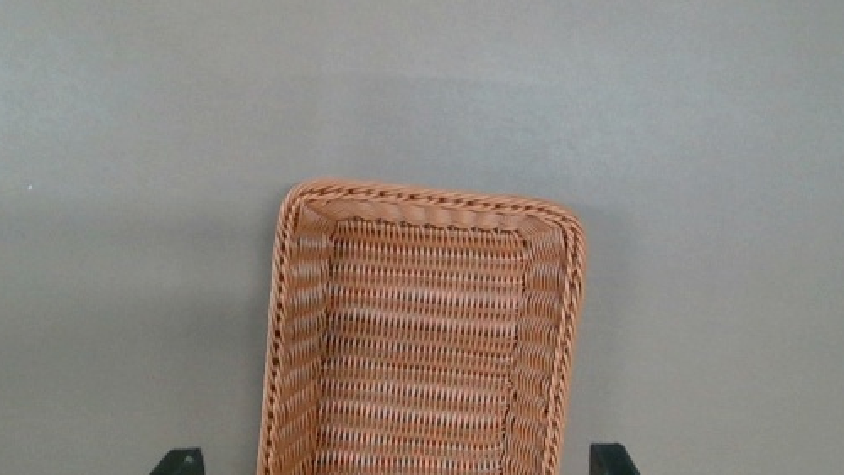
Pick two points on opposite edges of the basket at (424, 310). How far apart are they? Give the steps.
Actual size: about 24.0 cm
Edges: (265, 379), (564, 408)
Apparent size = sqrt((564 - 265)^2 + (408 - 379)^2) = 300 px
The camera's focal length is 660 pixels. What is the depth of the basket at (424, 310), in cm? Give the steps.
Distance = focal length * actual size / apparent size = 660 * 24.0 / 300 = 52.8 cm
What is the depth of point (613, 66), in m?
0.558
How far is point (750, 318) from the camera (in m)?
0.575
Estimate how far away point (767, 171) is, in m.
0.565
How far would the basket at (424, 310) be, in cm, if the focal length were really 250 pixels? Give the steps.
Distance = focal length * actual size / apparent size = 250 * 24.0 / 300 = 20.0 cm
